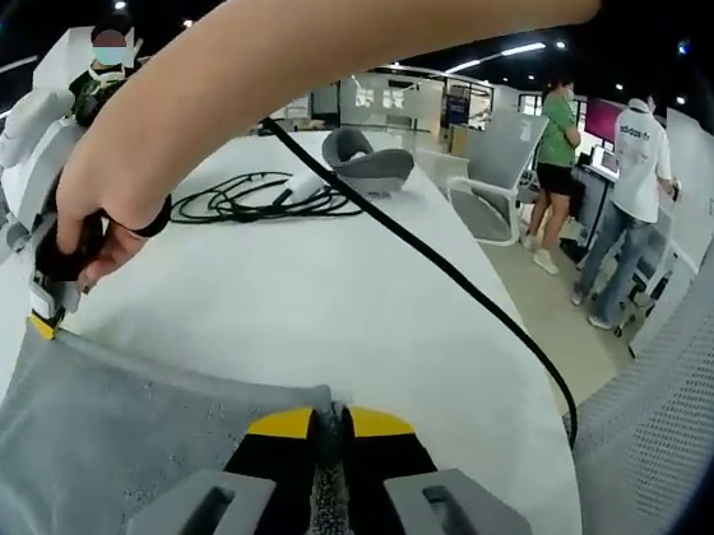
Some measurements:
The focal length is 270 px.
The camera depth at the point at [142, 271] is 23.2 cm.
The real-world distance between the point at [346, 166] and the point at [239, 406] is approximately 35.7 cm.
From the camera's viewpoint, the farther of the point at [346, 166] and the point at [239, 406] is the point at [346, 166].
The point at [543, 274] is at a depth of 178.7 cm.
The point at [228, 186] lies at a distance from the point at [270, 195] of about 12.8 cm.
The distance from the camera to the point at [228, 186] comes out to 47.3 cm.
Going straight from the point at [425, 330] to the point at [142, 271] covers 29.5 cm.
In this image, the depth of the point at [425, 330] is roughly 19.0 cm.
